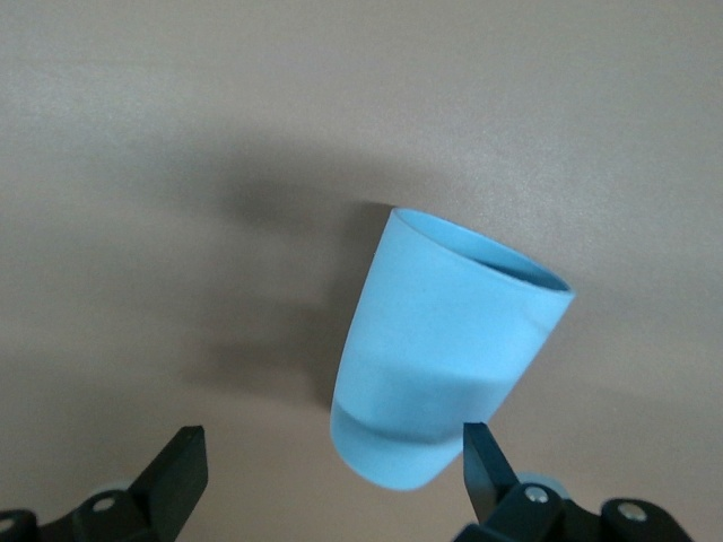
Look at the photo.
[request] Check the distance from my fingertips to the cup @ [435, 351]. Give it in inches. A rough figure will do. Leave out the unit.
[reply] 2
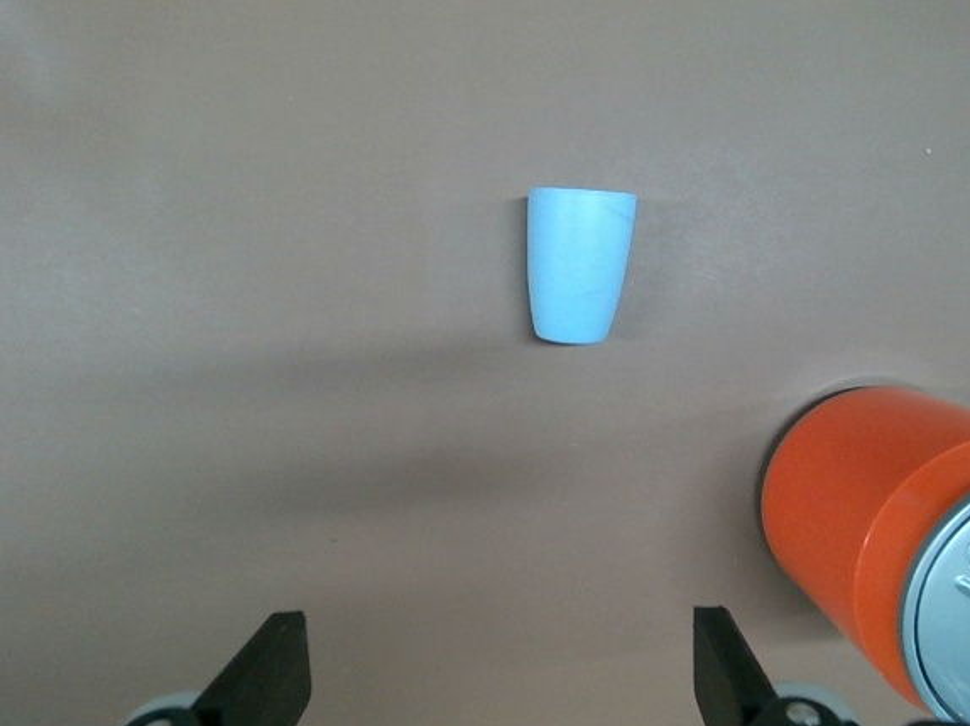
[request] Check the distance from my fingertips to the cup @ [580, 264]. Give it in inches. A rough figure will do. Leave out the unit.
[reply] 12
